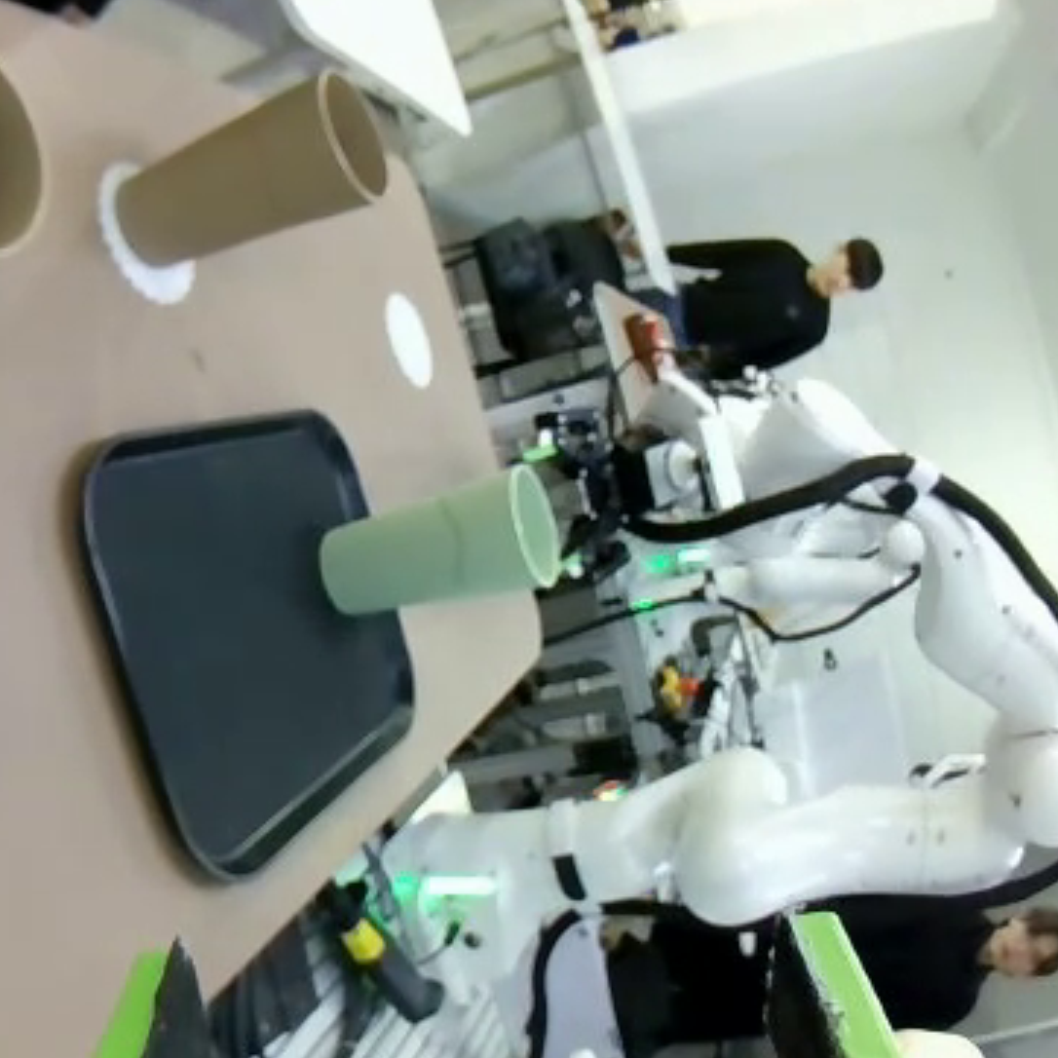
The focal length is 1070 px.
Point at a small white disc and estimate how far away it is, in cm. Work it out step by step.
Pixel: (410, 340)
Opposite edges: (395, 293), (422, 388)
Apparent size = sqrt((422 - 395)^2 + (388 - 293)^2) = 99 px
True size: about 10.1 cm
Distance = focal length * true size / apparent size = 1070 * 10.1 / 99 = 109.2 cm
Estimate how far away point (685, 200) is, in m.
5.054
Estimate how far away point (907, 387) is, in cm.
487.0
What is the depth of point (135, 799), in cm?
54.0
